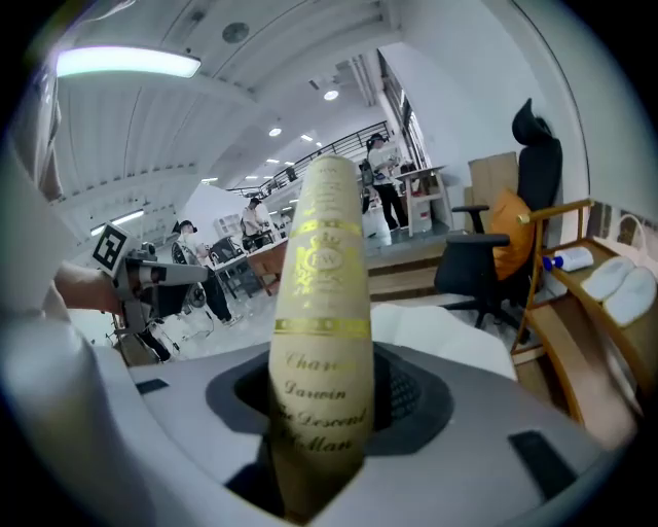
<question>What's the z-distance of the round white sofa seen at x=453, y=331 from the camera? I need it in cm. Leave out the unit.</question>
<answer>45.2</answer>
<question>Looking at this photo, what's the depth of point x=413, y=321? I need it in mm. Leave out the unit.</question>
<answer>602</answer>
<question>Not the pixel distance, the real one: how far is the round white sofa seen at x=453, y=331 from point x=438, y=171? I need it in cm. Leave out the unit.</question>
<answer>165.3</answer>
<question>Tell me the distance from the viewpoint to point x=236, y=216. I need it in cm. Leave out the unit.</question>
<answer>524.0</answer>
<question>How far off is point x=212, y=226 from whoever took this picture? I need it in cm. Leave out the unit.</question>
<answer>431.3</answer>
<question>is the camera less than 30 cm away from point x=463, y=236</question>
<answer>Nope</answer>
